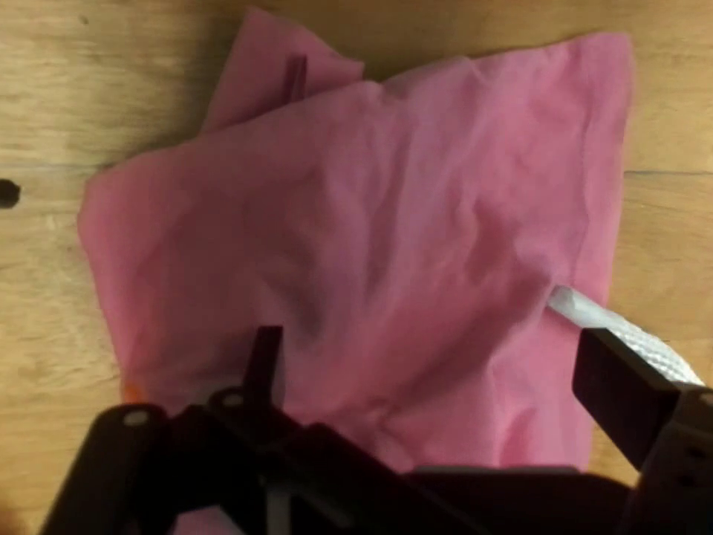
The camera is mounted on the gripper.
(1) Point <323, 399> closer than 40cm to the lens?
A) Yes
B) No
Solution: A
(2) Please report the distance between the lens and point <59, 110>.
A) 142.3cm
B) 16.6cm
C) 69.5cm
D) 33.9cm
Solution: B
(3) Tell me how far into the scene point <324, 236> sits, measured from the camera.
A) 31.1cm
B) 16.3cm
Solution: B
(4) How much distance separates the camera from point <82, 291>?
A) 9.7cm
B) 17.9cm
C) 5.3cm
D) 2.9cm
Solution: B
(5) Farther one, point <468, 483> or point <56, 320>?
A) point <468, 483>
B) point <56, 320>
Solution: B
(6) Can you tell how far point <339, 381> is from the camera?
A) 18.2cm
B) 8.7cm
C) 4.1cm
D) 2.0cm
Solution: A
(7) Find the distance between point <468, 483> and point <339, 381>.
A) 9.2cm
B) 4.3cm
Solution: A
